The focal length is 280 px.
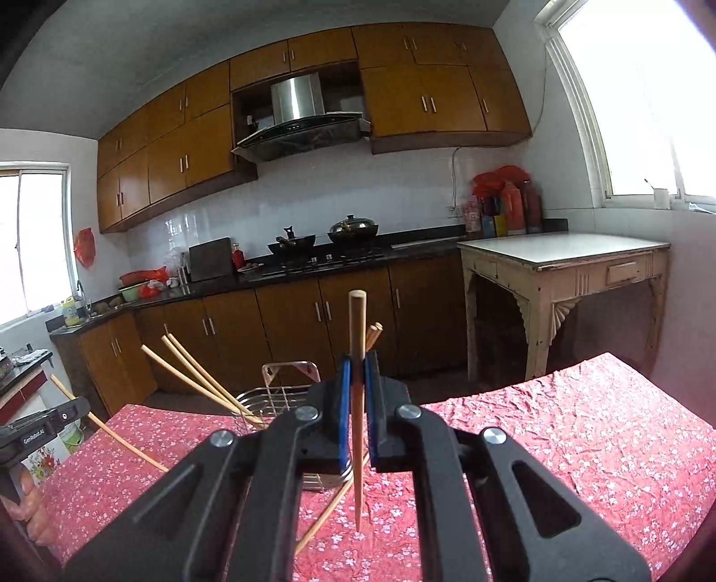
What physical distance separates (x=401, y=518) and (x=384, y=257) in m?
1.338

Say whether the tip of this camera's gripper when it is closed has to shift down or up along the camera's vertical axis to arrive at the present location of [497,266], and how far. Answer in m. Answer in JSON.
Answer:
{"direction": "up", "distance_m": 0.128}

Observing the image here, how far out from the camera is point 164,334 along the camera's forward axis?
5.186 ft

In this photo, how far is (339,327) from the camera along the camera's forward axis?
150.5 centimetres

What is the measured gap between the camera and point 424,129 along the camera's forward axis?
55.75 inches

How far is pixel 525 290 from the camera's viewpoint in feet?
2.269

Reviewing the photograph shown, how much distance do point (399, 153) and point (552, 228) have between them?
3.920 ft

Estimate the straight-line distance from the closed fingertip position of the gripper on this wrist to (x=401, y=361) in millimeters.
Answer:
1484

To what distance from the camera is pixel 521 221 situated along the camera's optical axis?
1488 millimetres

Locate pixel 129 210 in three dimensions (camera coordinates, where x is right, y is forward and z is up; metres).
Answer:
(-1.853, 1.596, 0.664)

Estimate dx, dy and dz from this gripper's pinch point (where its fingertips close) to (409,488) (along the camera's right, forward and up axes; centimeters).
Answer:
(6.6, 15.3, -21.4)

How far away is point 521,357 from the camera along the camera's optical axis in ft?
3.375

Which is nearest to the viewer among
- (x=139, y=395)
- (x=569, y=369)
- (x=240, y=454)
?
(x=240, y=454)

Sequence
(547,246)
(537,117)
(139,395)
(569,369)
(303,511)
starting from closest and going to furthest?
(303,511) → (569,369) → (547,246) → (537,117) → (139,395)

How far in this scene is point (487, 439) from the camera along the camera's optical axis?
6.4cm

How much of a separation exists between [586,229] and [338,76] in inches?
74.51

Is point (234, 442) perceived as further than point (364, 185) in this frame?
No

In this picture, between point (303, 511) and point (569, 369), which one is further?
point (569, 369)

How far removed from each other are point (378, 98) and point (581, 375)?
66.97 inches

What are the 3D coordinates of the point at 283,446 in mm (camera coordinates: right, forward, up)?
(-20, 64, -42)

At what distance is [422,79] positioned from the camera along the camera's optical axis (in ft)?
4.362

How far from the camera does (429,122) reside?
1403 mm

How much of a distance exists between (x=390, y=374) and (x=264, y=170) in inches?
66.94

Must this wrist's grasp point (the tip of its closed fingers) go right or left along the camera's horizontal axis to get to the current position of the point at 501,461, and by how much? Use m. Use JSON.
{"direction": "right", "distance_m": 0.037}

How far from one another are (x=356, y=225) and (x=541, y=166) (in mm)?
1343

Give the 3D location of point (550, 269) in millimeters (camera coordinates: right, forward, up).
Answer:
(509, 594, 59)

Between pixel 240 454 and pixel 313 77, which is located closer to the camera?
pixel 240 454
